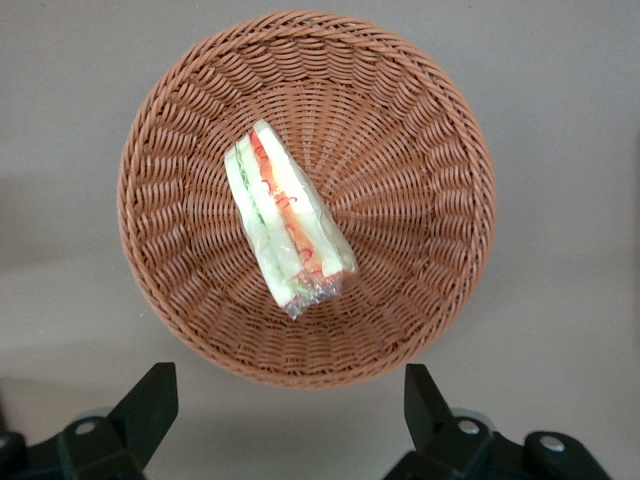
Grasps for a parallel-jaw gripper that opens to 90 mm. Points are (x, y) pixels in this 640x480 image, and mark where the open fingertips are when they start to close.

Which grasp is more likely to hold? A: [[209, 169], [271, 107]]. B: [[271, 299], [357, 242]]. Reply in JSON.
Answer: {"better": "B", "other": "slips"}

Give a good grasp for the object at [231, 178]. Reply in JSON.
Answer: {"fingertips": [[249, 277], [340, 209]]}

